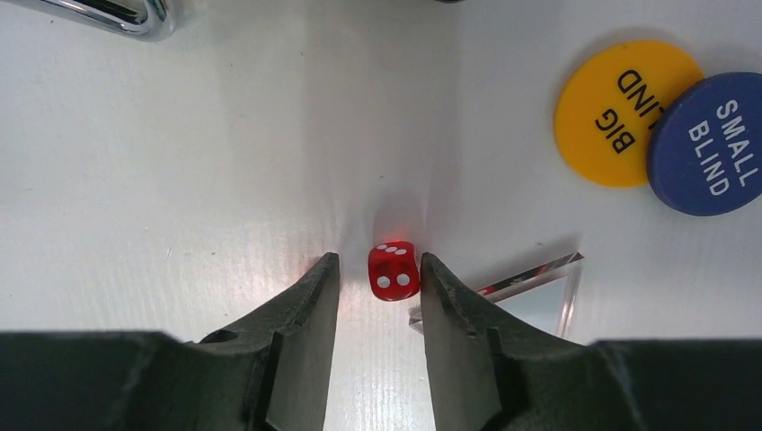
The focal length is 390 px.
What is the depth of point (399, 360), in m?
0.169
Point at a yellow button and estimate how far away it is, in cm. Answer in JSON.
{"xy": [625, 85], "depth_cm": 12.6}
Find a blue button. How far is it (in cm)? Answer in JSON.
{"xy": [704, 150], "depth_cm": 12.5}
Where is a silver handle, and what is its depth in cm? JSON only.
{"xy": [146, 24], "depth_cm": 13.4}
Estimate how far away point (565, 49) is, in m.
0.128
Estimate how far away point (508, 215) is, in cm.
14.6
